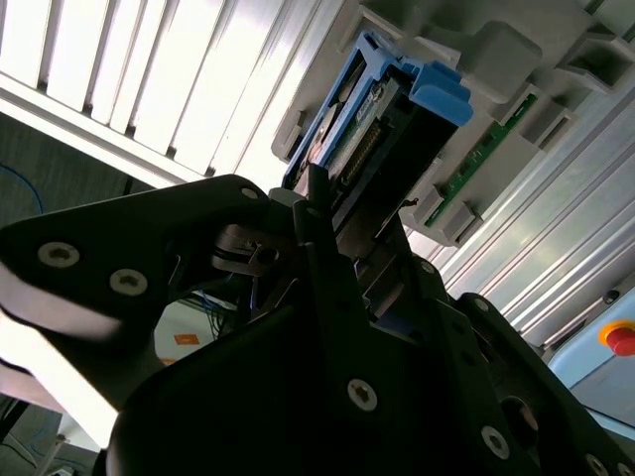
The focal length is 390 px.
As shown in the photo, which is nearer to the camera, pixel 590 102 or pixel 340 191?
pixel 340 191

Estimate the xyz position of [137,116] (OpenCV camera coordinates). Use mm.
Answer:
(-161, -107, 352)

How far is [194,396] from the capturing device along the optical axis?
0.200 ft

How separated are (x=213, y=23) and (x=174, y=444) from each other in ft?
1.073

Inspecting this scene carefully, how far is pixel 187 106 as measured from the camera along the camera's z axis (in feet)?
1.128

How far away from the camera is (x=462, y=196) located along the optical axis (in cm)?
36.7

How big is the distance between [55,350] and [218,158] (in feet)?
1.049

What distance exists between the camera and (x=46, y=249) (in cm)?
6.9

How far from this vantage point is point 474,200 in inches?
14.51

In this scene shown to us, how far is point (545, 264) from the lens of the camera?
0.411m

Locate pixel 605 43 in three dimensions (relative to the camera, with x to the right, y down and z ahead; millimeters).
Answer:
(202, -134, 271)

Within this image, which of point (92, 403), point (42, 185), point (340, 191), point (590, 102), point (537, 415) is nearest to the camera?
point (92, 403)

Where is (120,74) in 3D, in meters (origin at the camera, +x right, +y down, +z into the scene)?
(-0.167, -0.137, 0.332)

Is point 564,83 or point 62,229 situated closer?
point 62,229

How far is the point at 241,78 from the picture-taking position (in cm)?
32.9

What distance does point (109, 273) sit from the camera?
0.070 metres

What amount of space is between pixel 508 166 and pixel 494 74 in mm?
187

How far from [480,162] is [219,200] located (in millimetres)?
278

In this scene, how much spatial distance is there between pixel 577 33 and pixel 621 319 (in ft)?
0.928

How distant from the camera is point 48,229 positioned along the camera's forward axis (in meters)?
0.072

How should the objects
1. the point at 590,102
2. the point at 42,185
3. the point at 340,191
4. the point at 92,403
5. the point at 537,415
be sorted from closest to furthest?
the point at 92,403 → the point at 537,415 → the point at 340,191 → the point at 590,102 → the point at 42,185
